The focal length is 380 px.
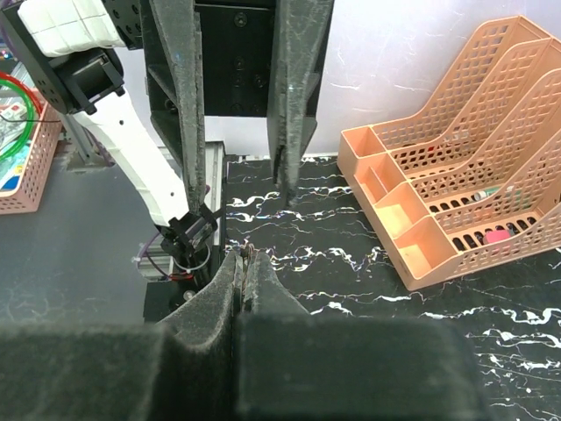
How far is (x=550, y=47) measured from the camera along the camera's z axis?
0.635 metres

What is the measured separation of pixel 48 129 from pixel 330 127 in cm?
62.7

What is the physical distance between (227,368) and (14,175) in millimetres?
852

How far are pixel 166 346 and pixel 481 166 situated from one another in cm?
80.2

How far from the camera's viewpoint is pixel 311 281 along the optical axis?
0.665m

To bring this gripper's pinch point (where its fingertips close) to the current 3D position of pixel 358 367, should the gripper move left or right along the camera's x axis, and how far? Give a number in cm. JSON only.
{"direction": "right", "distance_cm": 1.9}

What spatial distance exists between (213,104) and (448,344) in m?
0.173

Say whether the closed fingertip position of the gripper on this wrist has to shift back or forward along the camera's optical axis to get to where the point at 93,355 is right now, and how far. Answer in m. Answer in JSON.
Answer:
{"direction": "back", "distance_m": 0.118}

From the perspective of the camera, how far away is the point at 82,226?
73.7 centimetres

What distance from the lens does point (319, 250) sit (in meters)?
0.705

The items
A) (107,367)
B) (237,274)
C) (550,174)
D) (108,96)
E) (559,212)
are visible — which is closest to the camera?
(107,367)

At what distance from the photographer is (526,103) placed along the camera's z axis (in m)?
0.618

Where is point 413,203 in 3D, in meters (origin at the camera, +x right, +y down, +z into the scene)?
(0.236, -0.013, 0.686)

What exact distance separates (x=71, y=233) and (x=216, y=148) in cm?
35.1

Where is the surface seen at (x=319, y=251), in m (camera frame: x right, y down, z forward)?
(0.071, 0.075, 0.703)

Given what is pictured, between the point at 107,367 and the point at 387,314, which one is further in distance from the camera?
the point at 387,314

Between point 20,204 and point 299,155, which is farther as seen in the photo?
point 20,204

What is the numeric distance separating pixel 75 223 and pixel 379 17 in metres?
0.691

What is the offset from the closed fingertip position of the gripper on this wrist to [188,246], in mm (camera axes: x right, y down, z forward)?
(-129, 37, 429)

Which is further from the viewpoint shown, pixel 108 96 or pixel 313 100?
pixel 108 96

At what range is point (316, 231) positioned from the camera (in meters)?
0.731

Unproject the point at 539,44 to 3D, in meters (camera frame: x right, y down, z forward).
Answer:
(0.426, -0.273, 0.636)

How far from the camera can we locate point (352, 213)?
75.8cm

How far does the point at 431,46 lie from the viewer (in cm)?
72.4

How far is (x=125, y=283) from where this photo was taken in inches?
26.02

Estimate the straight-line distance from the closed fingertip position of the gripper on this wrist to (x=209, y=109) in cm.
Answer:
8.2

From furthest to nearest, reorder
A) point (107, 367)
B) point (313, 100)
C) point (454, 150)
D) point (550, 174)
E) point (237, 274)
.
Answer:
point (454, 150) → point (550, 174) → point (313, 100) → point (237, 274) → point (107, 367)
